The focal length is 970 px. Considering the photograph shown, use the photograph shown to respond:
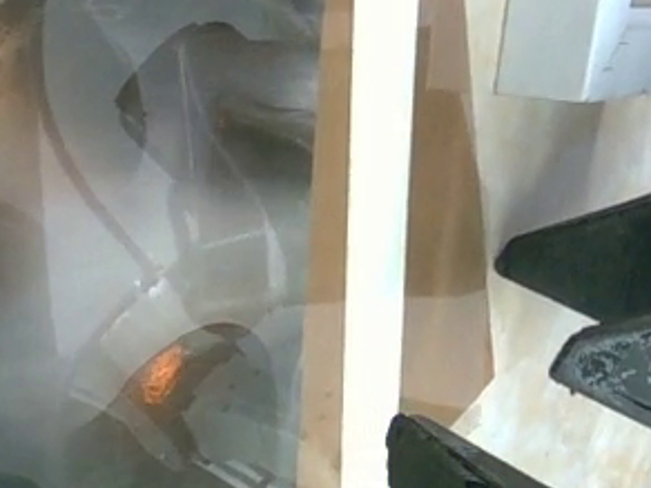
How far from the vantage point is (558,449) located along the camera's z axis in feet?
1.303

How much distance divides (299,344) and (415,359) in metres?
0.058

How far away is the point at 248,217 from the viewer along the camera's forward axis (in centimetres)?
21.1

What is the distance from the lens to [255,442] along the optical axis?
23.1 centimetres

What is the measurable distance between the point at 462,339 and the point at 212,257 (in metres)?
0.125

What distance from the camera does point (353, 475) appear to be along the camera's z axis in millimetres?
272

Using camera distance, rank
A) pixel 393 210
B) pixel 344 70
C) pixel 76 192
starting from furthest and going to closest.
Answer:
pixel 393 210, pixel 344 70, pixel 76 192

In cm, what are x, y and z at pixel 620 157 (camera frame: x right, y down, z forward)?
(10.0, -3.0, 37.4)

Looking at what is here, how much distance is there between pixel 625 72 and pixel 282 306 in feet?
0.425

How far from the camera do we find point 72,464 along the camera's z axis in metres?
0.183

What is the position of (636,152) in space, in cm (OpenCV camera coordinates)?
(10.9, -3.2, 38.6)

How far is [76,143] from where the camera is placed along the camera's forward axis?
0.549 feet

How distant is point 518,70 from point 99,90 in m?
0.156

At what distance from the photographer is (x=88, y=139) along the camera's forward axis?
0.557 ft

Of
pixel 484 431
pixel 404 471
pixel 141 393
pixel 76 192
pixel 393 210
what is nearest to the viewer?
pixel 404 471

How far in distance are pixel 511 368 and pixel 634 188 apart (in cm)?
9.2

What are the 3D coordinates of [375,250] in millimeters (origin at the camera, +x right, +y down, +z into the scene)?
(11, 2, 256)

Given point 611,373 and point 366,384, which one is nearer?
point 611,373

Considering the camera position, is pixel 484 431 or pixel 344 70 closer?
pixel 344 70

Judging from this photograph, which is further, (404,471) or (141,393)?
(141,393)

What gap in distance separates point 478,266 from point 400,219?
5.0 centimetres

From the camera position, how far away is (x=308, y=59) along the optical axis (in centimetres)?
21.5

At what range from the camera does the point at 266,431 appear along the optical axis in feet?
0.767
